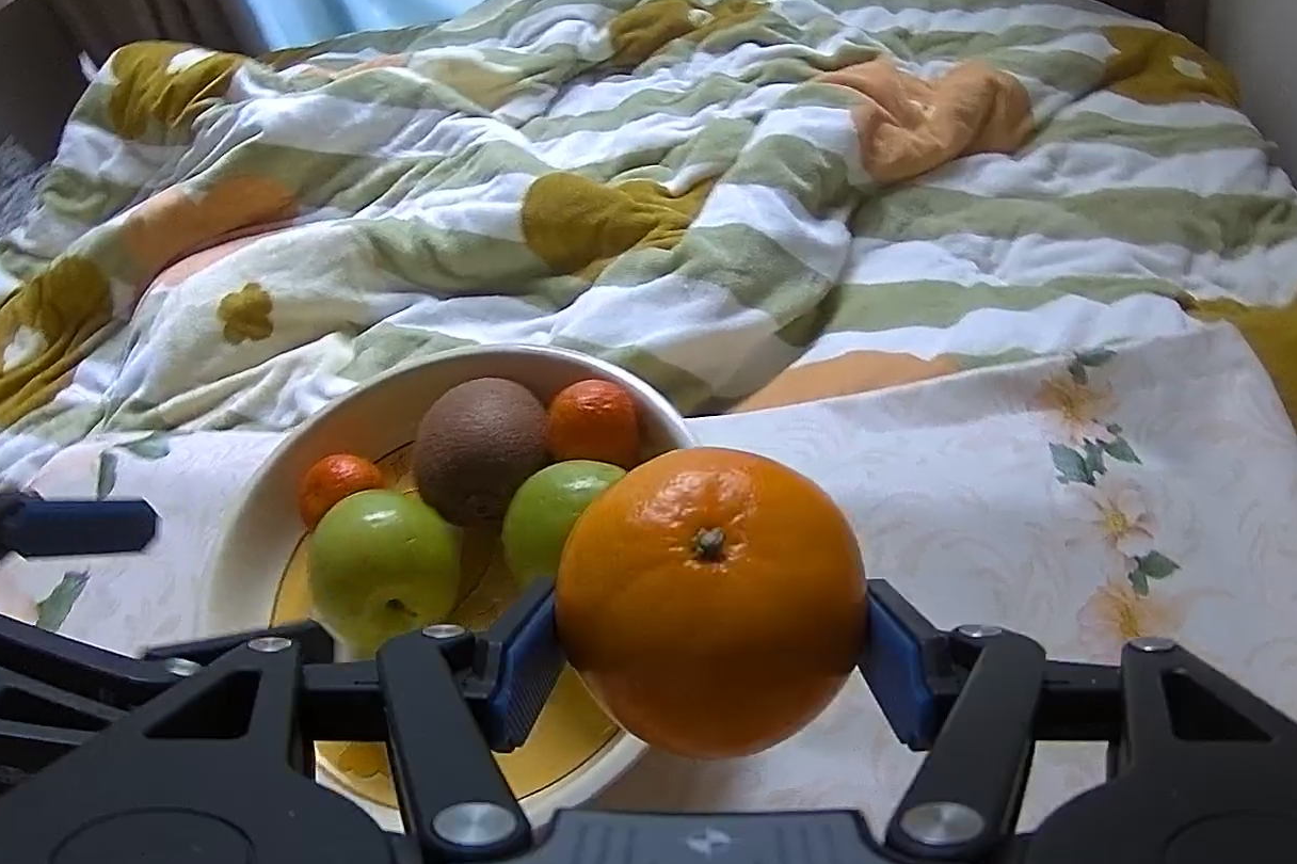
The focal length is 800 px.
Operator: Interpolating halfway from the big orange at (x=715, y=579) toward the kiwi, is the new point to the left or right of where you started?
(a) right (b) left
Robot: (b)
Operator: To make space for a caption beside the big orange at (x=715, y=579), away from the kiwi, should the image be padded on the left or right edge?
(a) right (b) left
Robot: (a)
